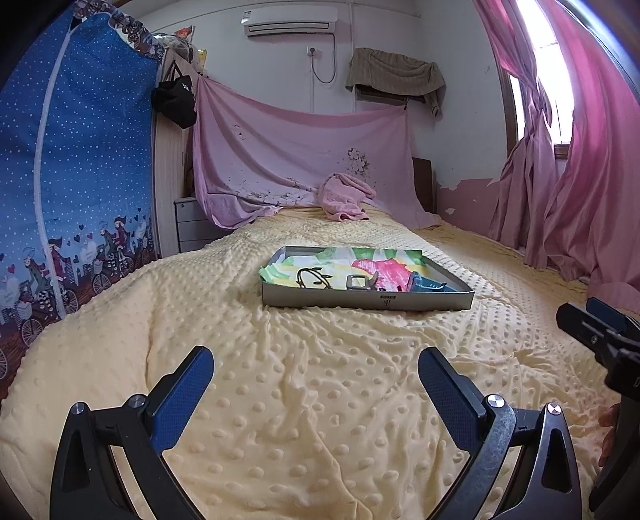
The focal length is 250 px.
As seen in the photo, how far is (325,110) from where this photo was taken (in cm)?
162.6

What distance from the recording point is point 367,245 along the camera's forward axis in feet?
2.50

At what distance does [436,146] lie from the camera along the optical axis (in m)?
1.68

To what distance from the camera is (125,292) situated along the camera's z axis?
11.40 inches

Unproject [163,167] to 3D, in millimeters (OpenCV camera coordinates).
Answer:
(-914, -663, 1152)

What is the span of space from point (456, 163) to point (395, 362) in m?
1.81

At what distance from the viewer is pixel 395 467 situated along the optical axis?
13.2 centimetres

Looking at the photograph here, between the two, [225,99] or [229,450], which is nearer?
[229,450]

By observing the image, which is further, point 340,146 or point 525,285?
point 340,146

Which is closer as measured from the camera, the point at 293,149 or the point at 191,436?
the point at 191,436

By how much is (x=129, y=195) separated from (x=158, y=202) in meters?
0.38

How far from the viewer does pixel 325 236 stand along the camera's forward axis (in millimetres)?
890

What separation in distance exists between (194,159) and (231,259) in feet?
4.22

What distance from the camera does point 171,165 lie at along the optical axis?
1237mm

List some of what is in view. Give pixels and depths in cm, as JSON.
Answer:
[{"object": "small blue basket", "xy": [429, 283], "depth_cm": 40.5}, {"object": "yellow dotted blanket", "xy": [305, 400], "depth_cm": 19.8}]

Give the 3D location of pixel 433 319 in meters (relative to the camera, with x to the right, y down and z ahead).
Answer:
(0.167, 0.058, 0.323)

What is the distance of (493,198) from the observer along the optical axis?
1128 millimetres

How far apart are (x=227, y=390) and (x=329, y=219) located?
3.924ft
